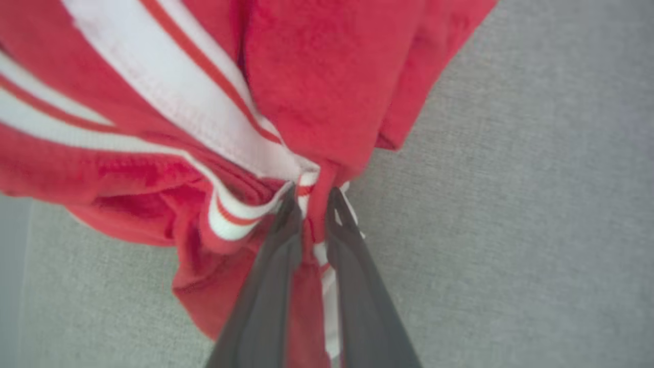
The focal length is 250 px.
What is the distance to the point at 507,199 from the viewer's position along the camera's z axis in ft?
0.378

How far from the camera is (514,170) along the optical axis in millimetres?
115

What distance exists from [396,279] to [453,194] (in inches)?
1.91

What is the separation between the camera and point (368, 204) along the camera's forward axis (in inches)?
4.61

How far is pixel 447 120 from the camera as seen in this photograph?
0.116 meters

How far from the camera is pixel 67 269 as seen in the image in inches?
5.26

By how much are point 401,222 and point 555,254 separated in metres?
0.078

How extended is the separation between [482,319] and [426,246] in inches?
1.81

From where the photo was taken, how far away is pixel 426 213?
116 millimetres

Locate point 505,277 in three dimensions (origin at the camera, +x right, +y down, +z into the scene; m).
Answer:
(0.087, 0.049, 0.116)

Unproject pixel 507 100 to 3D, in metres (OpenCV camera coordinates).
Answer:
(0.087, -0.036, 0.115)

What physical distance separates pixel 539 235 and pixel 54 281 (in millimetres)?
265

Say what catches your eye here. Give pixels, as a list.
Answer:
- garment [316, 77]

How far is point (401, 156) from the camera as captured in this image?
4.59 inches

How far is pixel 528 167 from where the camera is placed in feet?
0.377
